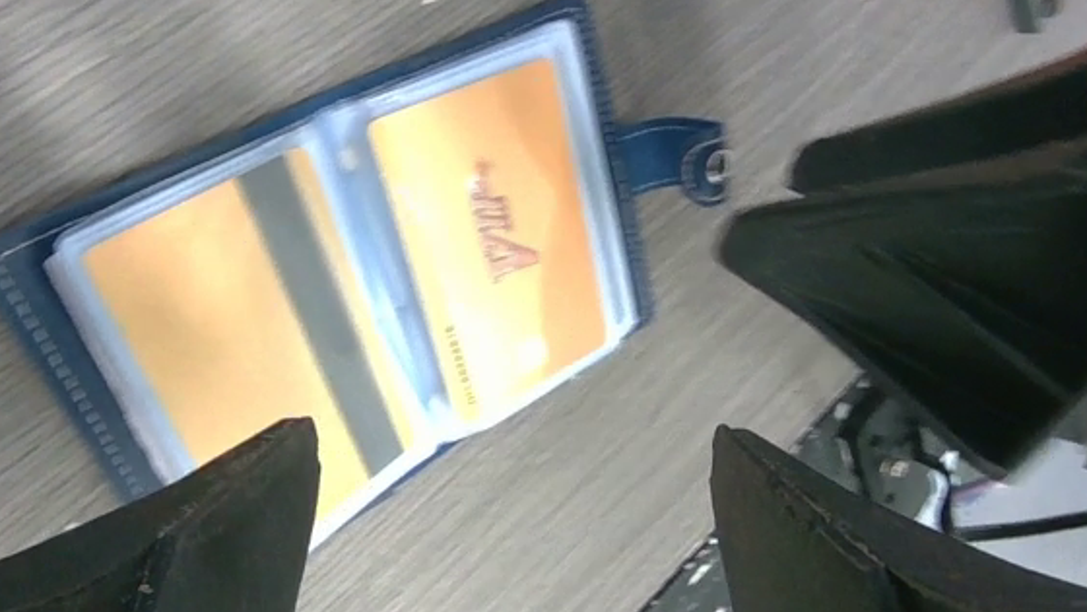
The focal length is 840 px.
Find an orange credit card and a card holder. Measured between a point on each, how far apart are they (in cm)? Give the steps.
Orange credit card: at (476, 164), depth ~ 21.3 cm
Card holder: at (369, 271), depth ~ 20.3 cm
Gap across the image ~ 3.8 cm
Depth gap = 21.3 - 20.3 = 1.0 cm
Total distance = sqrt(gap across the image**2 + depth gap**2) = sqrt(3.8**2 + 1.0**2) = 3.9 cm
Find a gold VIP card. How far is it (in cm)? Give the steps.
Pixel: (231, 296)
Edges: (157, 407), (368, 304)
Size in the image = sqrt((368 - 157)**2 + (407 - 304)**2) = 235 px
Real size ~ 5.3 cm
Distance = focal length * real size / size in the image = 840 * 5.3 / 235 = 18.9 cm
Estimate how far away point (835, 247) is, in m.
0.183
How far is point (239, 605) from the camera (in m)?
0.109
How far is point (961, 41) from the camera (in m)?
0.344
